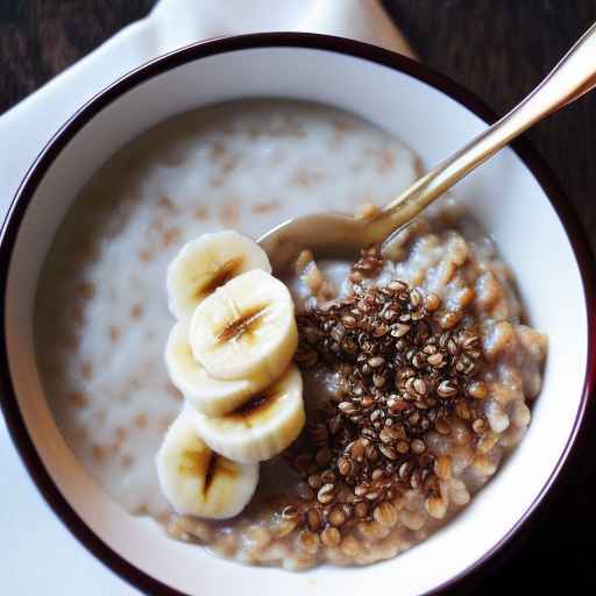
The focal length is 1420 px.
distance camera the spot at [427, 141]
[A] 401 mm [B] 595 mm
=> A
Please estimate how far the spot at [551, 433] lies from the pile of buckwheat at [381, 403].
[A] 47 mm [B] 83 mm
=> A
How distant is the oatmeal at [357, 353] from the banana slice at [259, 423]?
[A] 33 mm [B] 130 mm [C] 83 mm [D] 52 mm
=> A
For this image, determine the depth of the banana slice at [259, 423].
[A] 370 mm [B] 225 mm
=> A
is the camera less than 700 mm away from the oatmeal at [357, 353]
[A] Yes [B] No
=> A
